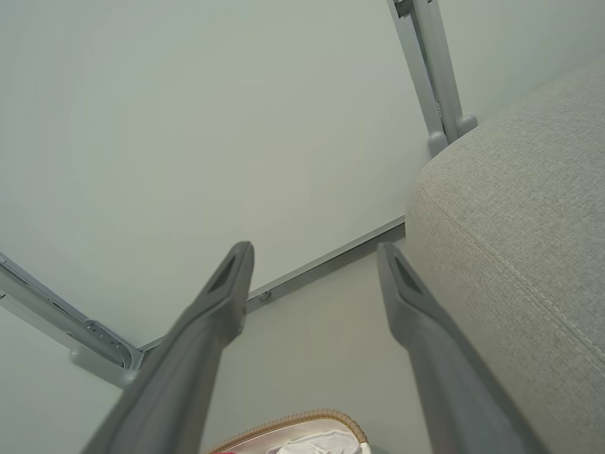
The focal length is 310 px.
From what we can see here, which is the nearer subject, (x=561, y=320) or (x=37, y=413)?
(x=561, y=320)

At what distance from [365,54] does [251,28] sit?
0.211 metres

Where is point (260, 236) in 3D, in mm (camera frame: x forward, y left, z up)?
(747, 100, -23)

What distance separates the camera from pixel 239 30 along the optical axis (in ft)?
1.739

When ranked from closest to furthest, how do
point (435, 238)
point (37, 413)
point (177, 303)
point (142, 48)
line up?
1. point (435, 238)
2. point (142, 48)
3. point (37, 413)
4. point (177, 303)

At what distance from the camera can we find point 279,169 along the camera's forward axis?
66.6cm

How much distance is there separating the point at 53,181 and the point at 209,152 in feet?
1.063

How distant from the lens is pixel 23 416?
0.559 metres

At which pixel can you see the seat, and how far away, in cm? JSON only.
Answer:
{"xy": [582, 208], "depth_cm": 22.9}

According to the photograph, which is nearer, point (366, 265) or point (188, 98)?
point (188, 98)

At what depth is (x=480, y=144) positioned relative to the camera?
0.357m

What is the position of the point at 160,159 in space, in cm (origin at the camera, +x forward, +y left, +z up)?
(62.8, 28.7, 13.6)

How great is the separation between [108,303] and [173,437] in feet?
2.963

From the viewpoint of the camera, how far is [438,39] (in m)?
0.569

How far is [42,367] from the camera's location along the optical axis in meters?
0.631

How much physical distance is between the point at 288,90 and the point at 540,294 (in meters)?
0.520

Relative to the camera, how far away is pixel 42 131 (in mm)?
565

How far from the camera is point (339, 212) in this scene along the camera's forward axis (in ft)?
2.418
